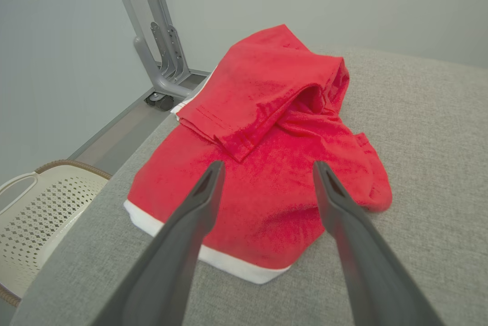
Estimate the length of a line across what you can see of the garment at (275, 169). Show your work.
Real size ≈ 17.8 cm
Endpoints: (213, 265), (344, 66)
Size in the image = √((344 − 213)² + (265 − 66)²) = 238 px
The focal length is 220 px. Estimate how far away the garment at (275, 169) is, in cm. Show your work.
Distance = focal length × real size ÷ size in the image = 220 × 17.8 ÷ 238 = 16.5 cm
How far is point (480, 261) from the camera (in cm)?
13.1
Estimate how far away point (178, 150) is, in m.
0.179
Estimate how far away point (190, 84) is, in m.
0.898
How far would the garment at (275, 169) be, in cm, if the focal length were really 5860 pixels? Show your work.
Distance = focal length × real size ÷ size in the image = 5860 × 17.8 ÷ 238 = 438.3 cm
